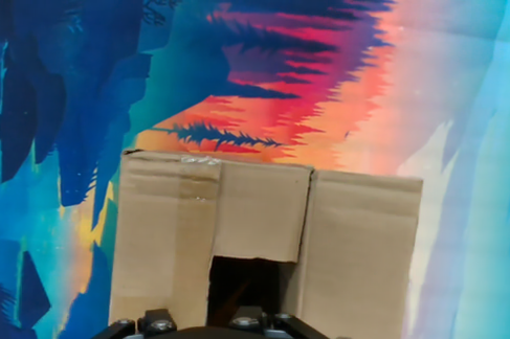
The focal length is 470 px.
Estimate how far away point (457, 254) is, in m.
0.419
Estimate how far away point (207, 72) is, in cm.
39.6
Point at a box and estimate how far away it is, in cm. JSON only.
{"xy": [324, 221], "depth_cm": 23.5}
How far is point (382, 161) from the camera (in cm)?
40.8
